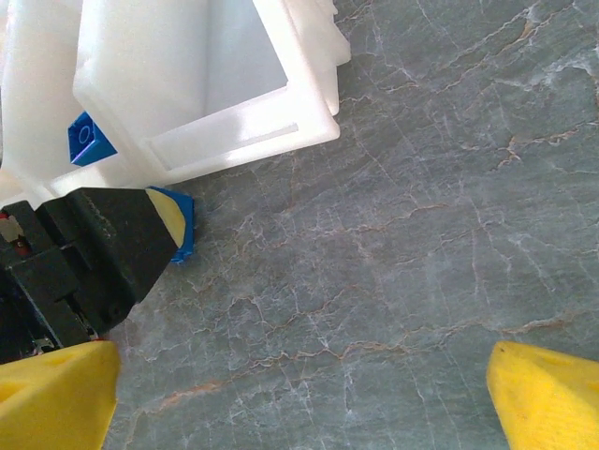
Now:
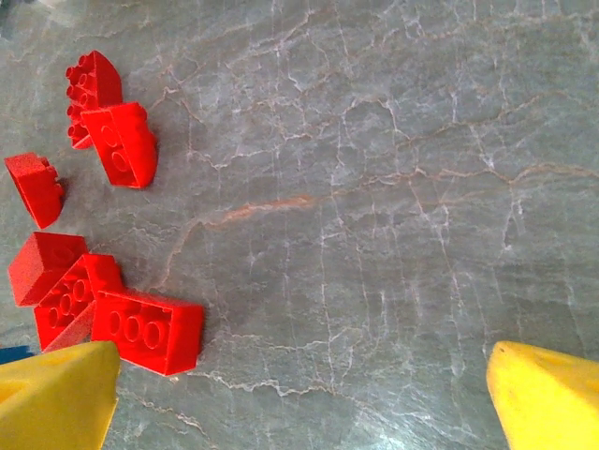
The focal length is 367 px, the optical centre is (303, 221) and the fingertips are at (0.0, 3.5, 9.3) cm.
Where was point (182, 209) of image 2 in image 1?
[129, 401]
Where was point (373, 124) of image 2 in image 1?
[248, 317]
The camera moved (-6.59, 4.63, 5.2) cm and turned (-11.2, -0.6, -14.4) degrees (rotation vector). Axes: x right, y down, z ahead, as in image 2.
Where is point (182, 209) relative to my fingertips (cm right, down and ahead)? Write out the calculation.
Match in image 1: (129, 401)
Lens distortion: small
Without the rotation = (129, 401) rotated by (11.2, 0.6, 14.4) degrees = (116, 275)
Shift in x = 116 − 182 = -66 px
Pixels from centre = 116 − 303 = -187 px
Depth = (focal length × move right − pixels from centre × move ahead) / shift = (367 × (-6.59) − (-187) × 5.2) / (-66) = (-2418.53 − (-972.4)) / (-66) = -1446.13 / (-66) = 21.9 cm
Right of the camera = (x − centre x) × depth / focal length = (182 − 303) × 21.9 / 367 = -7.2 cm
Down from the camera = (y − centre y) × depth / focal length = (209 − 221) × 21.9 / 367 = -0.7 cm
From the fingertips = (right, down, depth) − fingertips = (-7.2, -0.7, 21.9) − (0.0, 3.5, 9.3) = (-7.2, -4.2, 12.6) cm
Between the fingers? no
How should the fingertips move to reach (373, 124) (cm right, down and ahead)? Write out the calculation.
Match in image 1: (248, 317)
Lens distortion: small
Without the rotation = (248, 317) rotated by (11.2, 0.6, 14.4) degrees = (241, 228)
Shift in x = 241 − 373 = -132 px
Pixels from centre = 241 − 303 = -62 px
Depth = (focal length × move right − pixels from centre × move ahead) / shift = (367 × (-6.59) − (-62) × 5.2) / (-132) = (-2418.53 − (-322.4)) / (-132) = -2096.13 / (-132) = 15.9 cm
Right of the camera = (x − centre x) × depth / focal length = (373 − 303) × 15.9 / 367 = 3.0 cm
Down from the camera = (y − centre y) × depth / focal length = (124 − 221) × 15.9 / 367 = -4.2 cm
From the fingertips = (right, down, depth) − fingertips = (3.0, -4.2, 15.9) − (0.0, 3.5, 9.3) = (3.0, -7.7, 6.6) cm
Between the fingers? no
